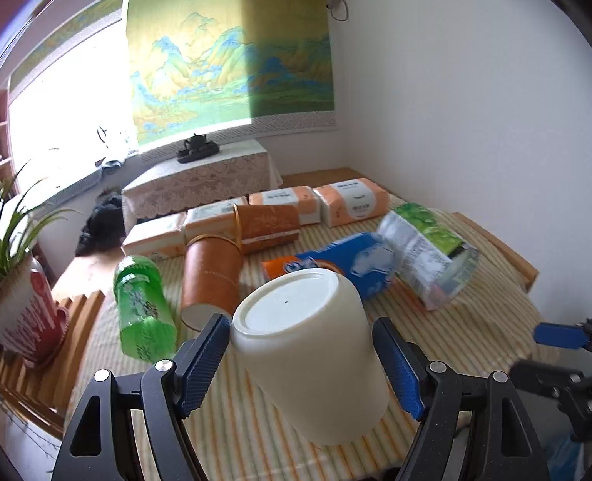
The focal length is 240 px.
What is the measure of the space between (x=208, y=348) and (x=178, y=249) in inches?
11.99

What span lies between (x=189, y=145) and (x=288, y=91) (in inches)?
32.84

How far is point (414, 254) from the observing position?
0.673ft

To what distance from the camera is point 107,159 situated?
1262 millimetres

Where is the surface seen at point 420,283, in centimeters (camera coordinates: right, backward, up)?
(11.5, -19.4, -3.8)

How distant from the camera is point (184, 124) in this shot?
1379 millimetres

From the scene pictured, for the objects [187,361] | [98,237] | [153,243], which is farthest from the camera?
[98,237]

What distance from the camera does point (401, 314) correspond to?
22.0 cm

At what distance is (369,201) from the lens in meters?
0.376

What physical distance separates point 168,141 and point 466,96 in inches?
68.94

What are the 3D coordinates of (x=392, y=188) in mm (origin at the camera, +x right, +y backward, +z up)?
(580, -1332, 320)

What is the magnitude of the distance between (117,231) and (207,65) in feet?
3.981

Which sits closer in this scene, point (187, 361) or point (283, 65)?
point (187, 361)

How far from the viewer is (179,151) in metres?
1.094

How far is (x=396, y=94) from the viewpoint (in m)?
1.017

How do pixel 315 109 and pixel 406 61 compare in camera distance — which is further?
pixel 315 109

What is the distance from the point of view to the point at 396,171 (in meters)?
1.246

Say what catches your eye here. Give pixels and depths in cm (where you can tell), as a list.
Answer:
- striped tablecloth [262, 433]: 13.2 cm
- potted plant [23, 310]
- plain white cup [308, 356]: 8.6 cm
- clear labelled cup [427, 252]
- green cup [142, 303]: 18.2 cm
- blue-orange Arctic Ocean cup [339, 260]: 20.8 cm
